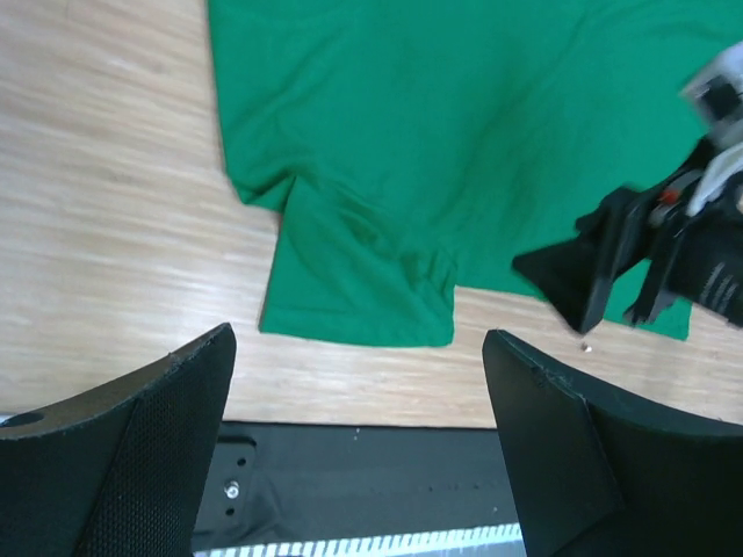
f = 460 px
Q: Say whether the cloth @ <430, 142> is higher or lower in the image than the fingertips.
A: Higher
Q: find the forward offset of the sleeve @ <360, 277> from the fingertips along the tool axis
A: 14.6 cm
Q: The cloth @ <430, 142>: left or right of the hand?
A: Right
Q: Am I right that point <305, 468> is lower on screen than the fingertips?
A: Yes
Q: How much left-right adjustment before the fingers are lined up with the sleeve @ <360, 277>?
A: Left by 0.5 cm
